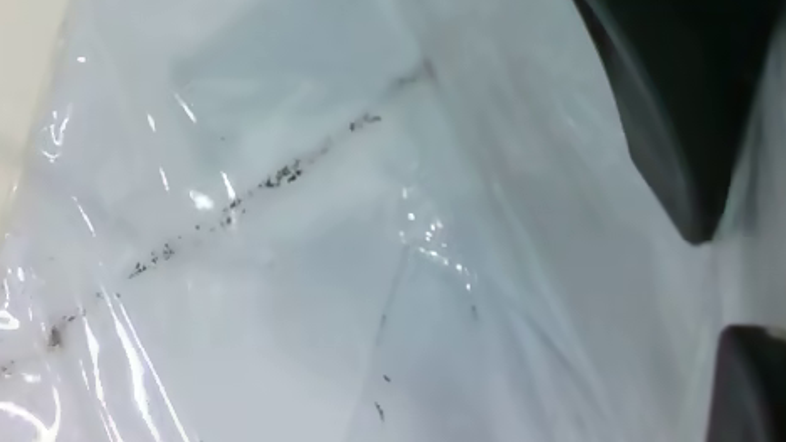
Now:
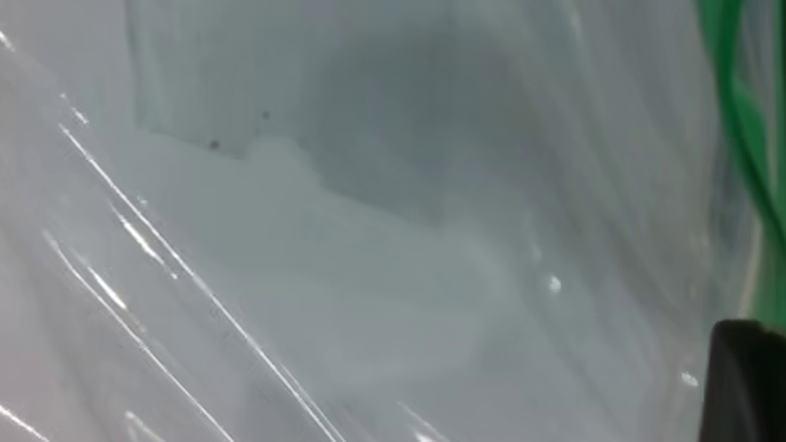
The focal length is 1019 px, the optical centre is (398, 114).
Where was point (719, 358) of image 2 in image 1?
on the gripper
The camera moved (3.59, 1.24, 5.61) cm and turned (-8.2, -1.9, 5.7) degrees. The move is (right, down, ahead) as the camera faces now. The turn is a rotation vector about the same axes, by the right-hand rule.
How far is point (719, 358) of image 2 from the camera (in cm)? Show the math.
Match in image 1: it moves with the camera, so can't triangulate
Estimated depth ≈ 11.5 cm
